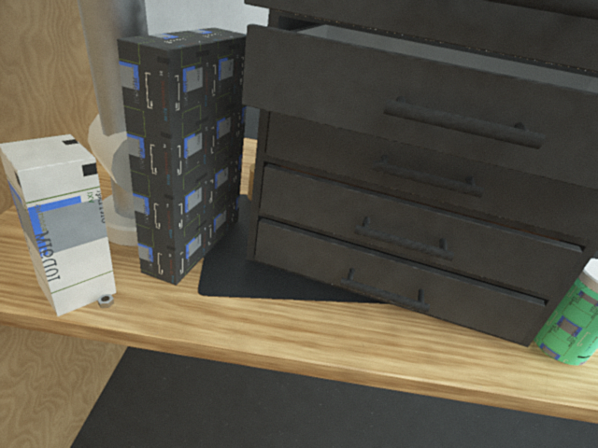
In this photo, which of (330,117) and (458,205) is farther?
(458,205)

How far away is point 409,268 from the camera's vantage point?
500mm

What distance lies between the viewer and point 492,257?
458 millimetres

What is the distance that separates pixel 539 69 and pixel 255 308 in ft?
1.620

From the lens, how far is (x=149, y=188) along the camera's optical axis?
1.476 feet

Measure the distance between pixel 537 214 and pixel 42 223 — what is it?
0.521 metres

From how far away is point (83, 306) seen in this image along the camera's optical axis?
47.1 cm

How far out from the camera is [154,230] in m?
0.481

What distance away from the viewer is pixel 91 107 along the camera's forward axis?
2.589 feet

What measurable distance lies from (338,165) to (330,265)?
149 mm

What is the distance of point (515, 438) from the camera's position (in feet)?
3.717

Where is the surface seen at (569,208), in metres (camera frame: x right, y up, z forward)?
(0.287, 0.016, 0.406)

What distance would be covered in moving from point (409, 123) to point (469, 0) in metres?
0.096

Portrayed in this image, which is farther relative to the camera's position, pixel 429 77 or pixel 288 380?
pixel 288 380

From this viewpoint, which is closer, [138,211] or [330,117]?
[330,117]

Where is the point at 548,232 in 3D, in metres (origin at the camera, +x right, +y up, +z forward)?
(0.285, -0.010, 0.437)

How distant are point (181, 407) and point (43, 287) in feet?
2.427

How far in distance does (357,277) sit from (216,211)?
0.229 m

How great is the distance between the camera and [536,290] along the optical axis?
0.463 m

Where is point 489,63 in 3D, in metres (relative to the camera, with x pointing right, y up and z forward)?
(0.259, 0.219, 0.523)

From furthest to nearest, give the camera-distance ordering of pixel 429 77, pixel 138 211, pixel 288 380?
pixel 288 380
pixel 138 211
pixel 429 77

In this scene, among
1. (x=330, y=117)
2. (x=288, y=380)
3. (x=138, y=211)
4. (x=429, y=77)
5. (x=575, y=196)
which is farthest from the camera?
(x=288, y=380)

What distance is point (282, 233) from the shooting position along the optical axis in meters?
0.532
